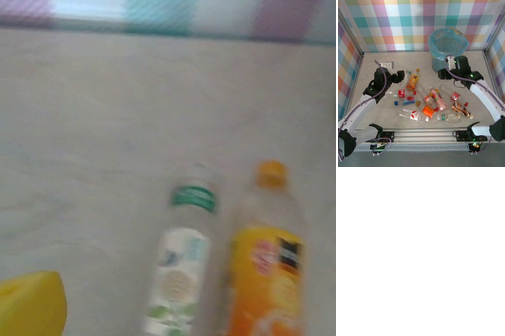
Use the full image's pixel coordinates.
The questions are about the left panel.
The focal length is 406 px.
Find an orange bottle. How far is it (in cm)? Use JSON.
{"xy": [262, 304], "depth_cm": 27.8}
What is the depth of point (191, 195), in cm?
33.3
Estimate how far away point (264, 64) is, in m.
0.534
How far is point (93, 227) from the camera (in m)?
0.345
